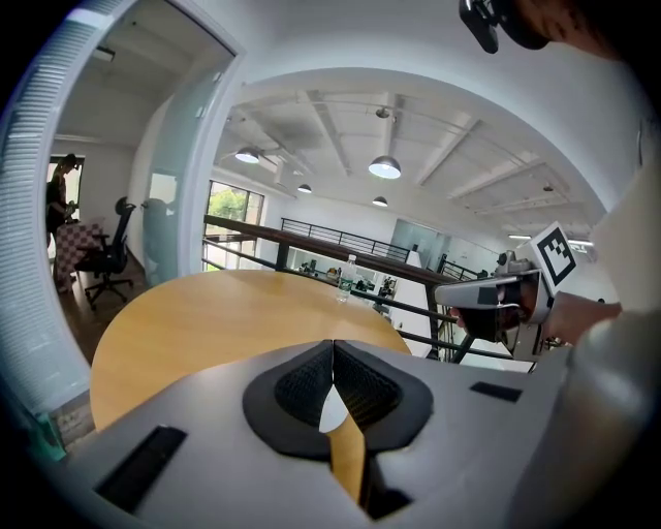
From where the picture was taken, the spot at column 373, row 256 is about 85 cm away.
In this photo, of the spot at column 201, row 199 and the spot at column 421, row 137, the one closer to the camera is the spot at column 201, row 199.
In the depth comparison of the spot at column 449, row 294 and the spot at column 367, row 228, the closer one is the spot at column 449, row 294.
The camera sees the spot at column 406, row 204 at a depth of 597 cm.
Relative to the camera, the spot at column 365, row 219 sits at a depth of 661 cm.
